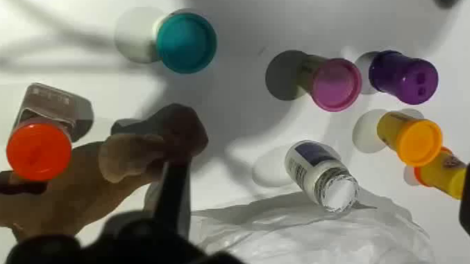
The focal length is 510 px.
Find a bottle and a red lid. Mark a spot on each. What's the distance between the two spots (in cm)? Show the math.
Bottle: at (317, 171), depth ≈ 49.0 cm
Red lid: at (39, 147), depth ≈ 37.0 cm
Offset in the image plane ≈ 22.4 cm
Depth offset = 49.0 - 37.0 = 12.0 cm
Total distance = sqrt(offset in the image plane^2 + depth offset^2) = sqrt(22.4^2 + 12.0^2) = 25.4 cm
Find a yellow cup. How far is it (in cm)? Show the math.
Position in the image: (410, 135)
Edges: (389, 112), (434, 157)
Apparent span = sqrt((434 - 389)^2 + (157 - 112)^2) = 64 px
True span ≈ 6.6 cm
Distance = focal length * true span / apparent span = 510 * 6.6 / 64 = 52.6 cm
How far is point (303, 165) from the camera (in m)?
0.516
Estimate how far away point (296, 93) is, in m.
0.525
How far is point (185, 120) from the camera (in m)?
0.473
